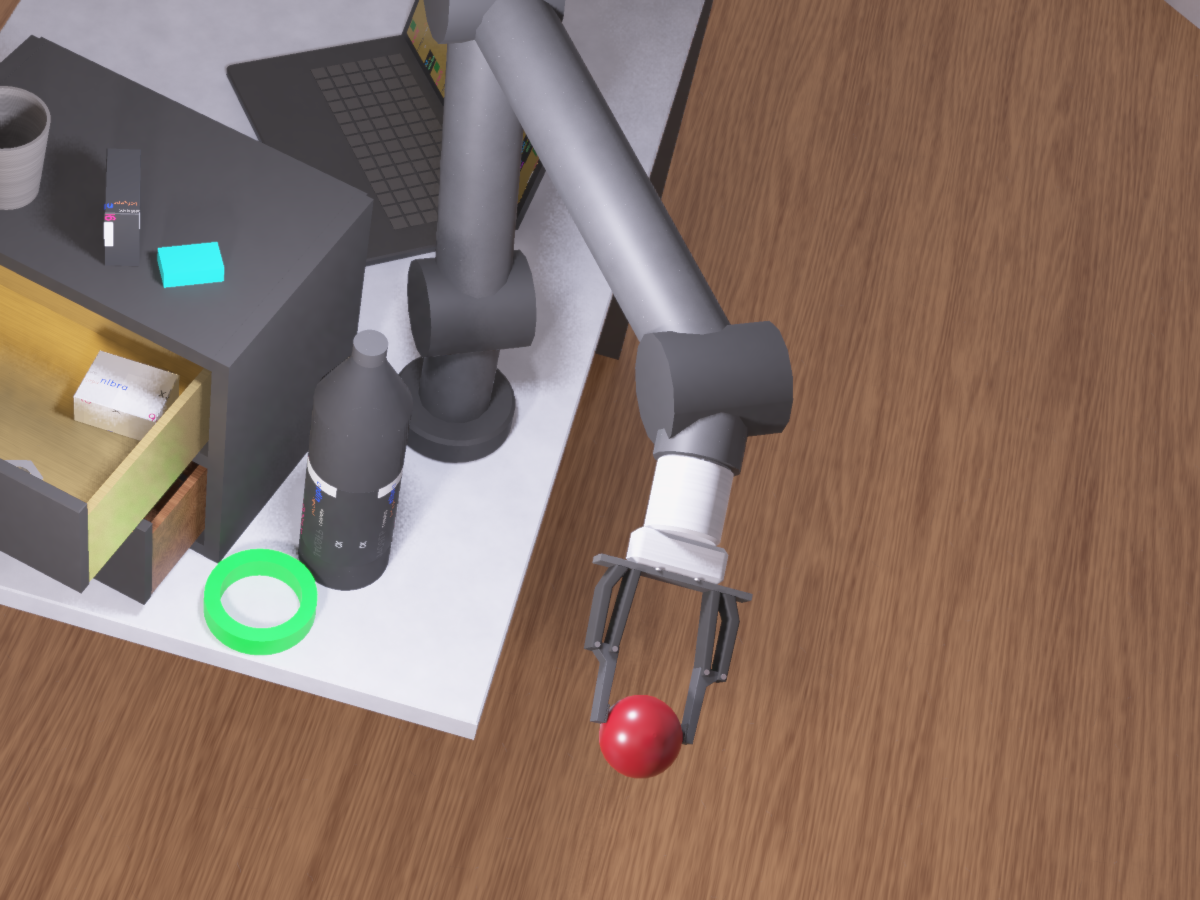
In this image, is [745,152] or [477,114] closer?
[477,114]

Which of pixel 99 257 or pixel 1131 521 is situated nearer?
pixel 99 257

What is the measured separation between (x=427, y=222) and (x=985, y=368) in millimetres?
1311

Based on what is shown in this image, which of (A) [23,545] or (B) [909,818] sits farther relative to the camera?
(B) [909,818]

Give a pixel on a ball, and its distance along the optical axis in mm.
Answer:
(640,736), 1733 mm

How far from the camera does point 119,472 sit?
1.85m

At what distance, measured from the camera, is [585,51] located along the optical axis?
2655 millimetres

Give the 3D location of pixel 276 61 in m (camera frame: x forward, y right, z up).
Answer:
(2.538, -0.371, 0.446)

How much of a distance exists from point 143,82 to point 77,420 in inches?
25.26

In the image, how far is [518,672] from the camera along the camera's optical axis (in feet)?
9.71

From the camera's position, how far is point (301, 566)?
2.09m

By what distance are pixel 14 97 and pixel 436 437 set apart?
0.53 meters

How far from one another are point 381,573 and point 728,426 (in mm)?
479

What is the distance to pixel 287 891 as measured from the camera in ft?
8.88

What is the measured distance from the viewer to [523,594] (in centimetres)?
304.2

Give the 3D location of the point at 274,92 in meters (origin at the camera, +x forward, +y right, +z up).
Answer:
(2.505, -0.369, 0.405)

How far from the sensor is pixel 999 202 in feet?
12.14

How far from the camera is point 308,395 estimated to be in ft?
6.98
